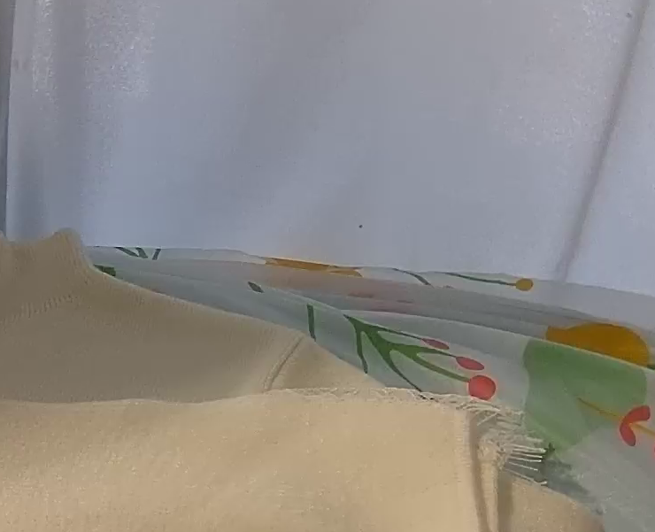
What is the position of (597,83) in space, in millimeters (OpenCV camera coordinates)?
(143, -103, 325)

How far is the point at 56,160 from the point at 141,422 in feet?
0.692

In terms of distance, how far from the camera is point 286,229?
37.8 centimetres

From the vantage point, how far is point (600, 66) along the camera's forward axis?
0.321 metres

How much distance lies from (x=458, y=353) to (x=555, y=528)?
107 mm

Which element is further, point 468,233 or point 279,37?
point 468,233

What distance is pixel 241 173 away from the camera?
359 mm

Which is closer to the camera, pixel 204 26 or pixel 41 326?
pixel 41 326

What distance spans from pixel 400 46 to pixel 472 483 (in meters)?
0.232

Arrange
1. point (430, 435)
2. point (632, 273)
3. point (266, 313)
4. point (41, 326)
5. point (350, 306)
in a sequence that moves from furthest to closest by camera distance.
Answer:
1. point (632, 273)
2. point (350, 306)
3. point (266, 313)
4. point (41, 326)
5. point (430, 435)

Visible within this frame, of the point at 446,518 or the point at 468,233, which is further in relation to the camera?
the point at 468,233

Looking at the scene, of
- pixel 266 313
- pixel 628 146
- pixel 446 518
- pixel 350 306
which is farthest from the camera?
pixel 628 146

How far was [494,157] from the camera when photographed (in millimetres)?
354

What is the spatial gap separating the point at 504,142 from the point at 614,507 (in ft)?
0.682

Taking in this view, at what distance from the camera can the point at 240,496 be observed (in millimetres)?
163

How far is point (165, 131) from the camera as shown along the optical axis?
13.43 inches

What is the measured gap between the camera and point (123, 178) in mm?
352

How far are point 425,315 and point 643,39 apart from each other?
0.630 ft

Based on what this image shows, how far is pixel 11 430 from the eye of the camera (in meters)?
0.177

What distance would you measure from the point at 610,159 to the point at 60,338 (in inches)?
11.67

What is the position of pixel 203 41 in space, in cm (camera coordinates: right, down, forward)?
(-5.9, -11.6, 31.7)

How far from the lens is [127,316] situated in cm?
25.2

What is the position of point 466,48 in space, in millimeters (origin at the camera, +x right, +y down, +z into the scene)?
(71, -113, 322)
